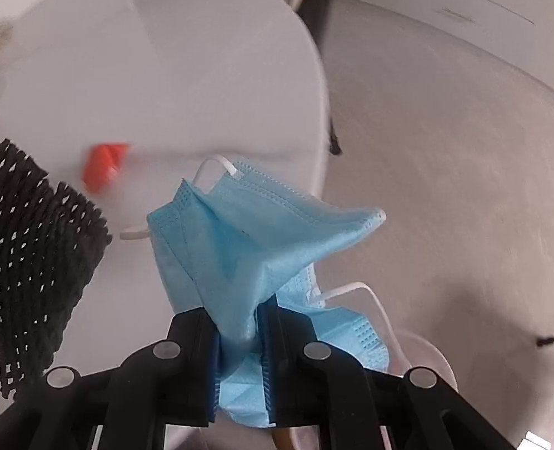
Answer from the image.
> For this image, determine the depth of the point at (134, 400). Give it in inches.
About 2 inches.
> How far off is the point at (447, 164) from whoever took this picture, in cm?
About 119 centimetres.
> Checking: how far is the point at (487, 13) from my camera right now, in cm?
About 124 centimetres.
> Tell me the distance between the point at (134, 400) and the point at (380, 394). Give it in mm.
About 53 millimetres.
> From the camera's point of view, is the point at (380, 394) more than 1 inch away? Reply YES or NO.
YES.
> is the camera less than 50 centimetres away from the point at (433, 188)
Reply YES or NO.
NO.
